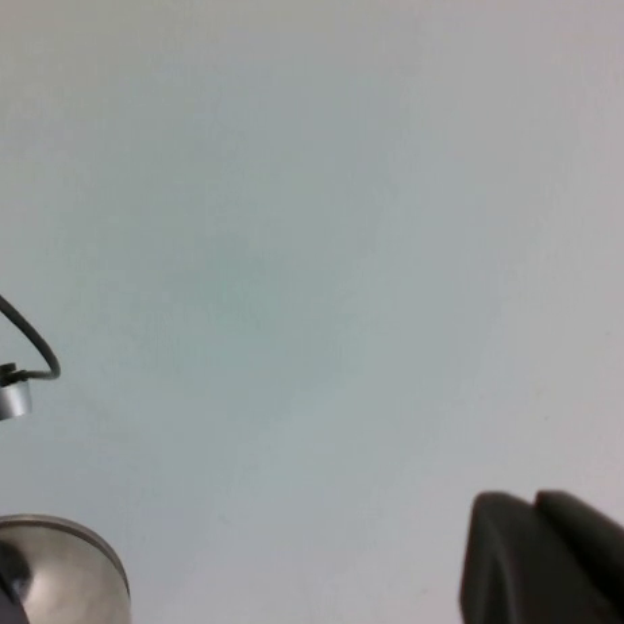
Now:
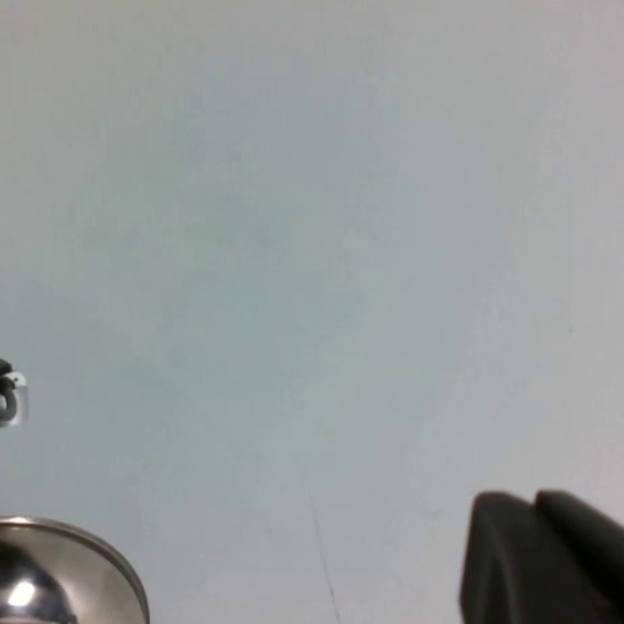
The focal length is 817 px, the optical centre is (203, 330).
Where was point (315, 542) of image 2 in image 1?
[304, 620]
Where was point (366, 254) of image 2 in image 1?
[354, 341]
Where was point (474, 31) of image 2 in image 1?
[453, 139]
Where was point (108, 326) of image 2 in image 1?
[108, 403]
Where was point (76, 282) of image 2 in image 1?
[78, 361]
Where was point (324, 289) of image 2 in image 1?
[314, 373]
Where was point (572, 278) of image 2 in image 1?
[547, 368]
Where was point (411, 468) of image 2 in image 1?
[397, 548]
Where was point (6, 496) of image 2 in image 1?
hidden
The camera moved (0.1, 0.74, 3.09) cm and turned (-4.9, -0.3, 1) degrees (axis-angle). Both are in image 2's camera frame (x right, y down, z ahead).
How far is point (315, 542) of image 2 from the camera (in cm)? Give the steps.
Match in image 1: (304, 620)
Lens distortion: small
Without the rotation = (304, 620) rotated by (4.9, 0.3, -1) degrees = (310, 542)
Shift in x = 310 - 315 = -5 px, too small to triangulate
Depth by eye ≈ 62.8 cm
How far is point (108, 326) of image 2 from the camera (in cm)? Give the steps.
Match in image 1: (108, 403)
Lens distortion: small
Without the rotation = (108, 403) rotated by (4.9, 0.3, -1) degrees = (113, 335)
Shift in y = 335 - 326 = 9 px, too small to triangulate
Depth by eye ≈ 64.8 cm
